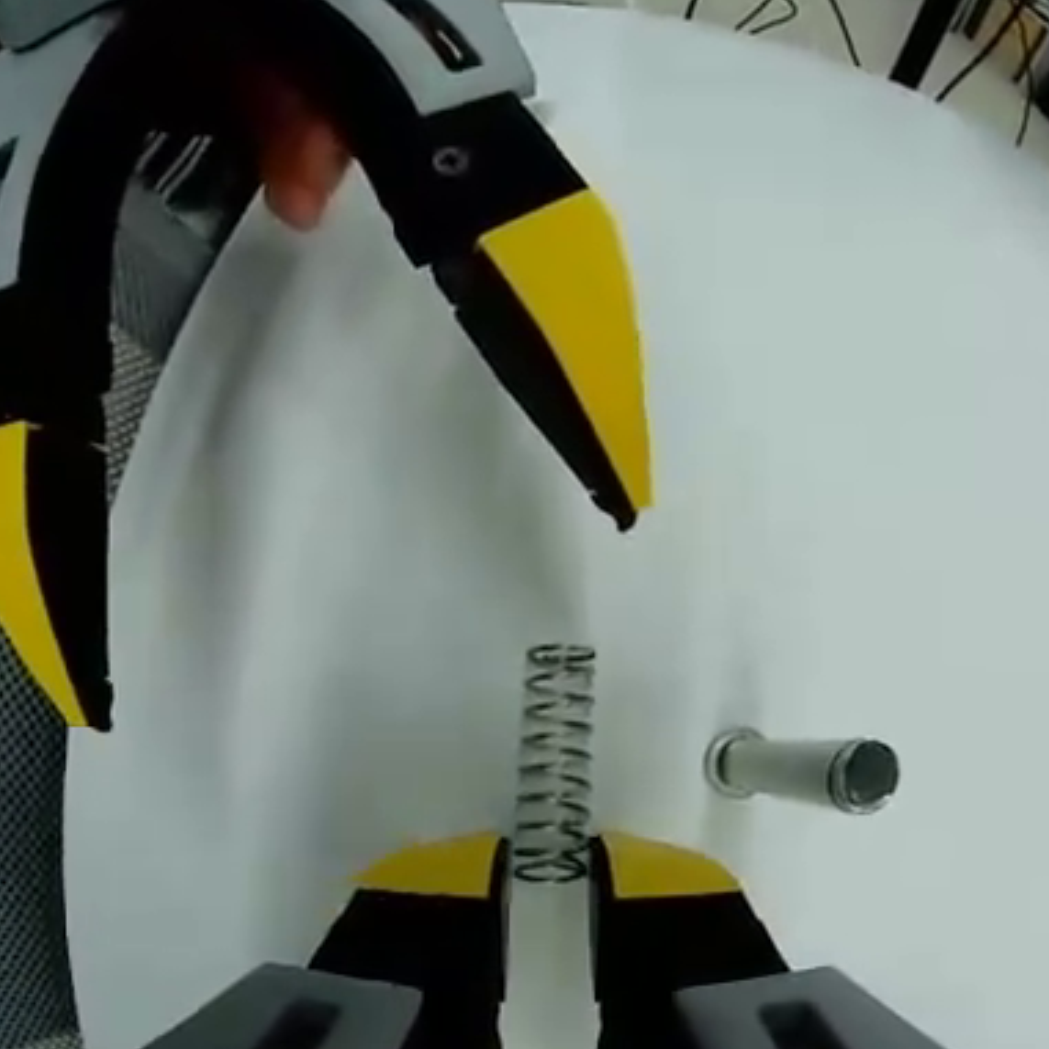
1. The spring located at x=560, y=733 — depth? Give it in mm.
Estimated at 122 mm.
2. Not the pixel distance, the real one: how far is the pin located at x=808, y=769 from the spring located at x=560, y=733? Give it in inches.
It comes to 2.2 in.
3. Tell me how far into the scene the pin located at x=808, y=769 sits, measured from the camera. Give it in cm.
Its depth is about 7.9 cm.
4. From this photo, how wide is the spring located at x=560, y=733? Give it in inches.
Probably around 0.6 in.
